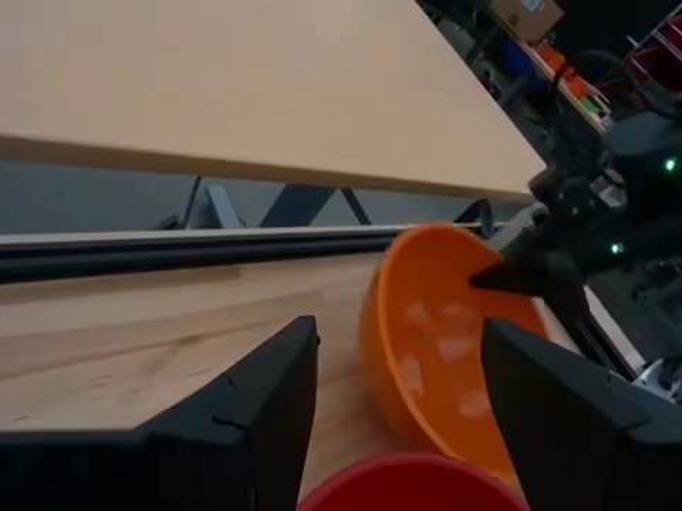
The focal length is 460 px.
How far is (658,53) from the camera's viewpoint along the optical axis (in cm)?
324.9

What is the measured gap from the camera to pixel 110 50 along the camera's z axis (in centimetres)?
45.9

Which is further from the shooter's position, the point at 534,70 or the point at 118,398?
the point at 534,70

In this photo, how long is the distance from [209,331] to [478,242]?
265mm

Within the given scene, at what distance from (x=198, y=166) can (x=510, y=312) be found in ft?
1.113

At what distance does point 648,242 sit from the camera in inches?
14.77

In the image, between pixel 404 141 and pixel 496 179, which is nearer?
pixel 404 141

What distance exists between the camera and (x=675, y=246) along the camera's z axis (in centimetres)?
37.2

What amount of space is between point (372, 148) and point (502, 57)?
10.289ft

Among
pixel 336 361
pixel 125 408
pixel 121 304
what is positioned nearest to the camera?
pixel 125 408

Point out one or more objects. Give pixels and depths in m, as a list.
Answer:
- orange bowl (435,341): 0.458 m

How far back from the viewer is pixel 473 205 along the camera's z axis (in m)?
0.736

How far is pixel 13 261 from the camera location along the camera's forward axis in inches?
12.38

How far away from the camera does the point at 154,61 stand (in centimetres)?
48.4

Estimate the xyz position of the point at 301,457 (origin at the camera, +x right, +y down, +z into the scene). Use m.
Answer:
(-0.008, 0.040, 0.091)

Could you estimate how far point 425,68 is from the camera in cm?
95.6

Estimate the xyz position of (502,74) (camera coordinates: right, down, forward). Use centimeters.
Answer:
(117.6, -132.0, 329.2)

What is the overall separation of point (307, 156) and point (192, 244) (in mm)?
188
